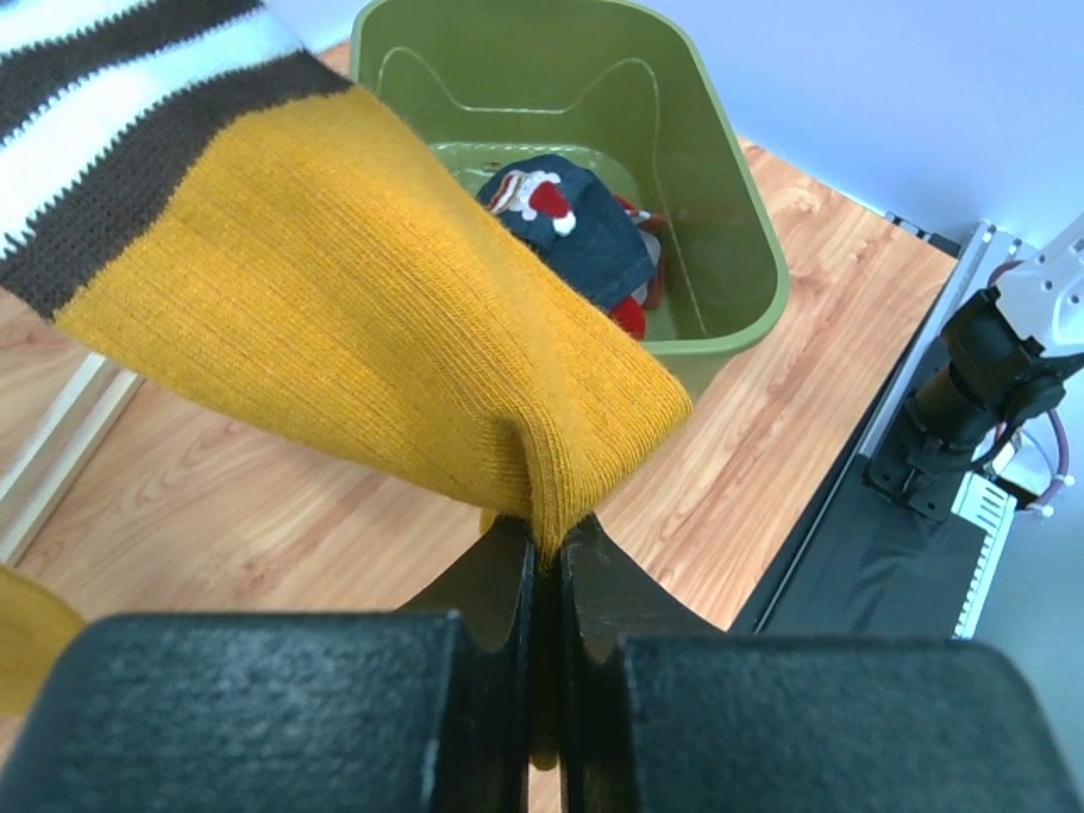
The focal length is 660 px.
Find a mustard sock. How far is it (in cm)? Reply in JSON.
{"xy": [339, 288], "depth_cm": 9.9}
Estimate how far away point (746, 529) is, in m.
0.51
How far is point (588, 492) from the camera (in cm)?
10.7
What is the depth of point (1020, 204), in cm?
70.5
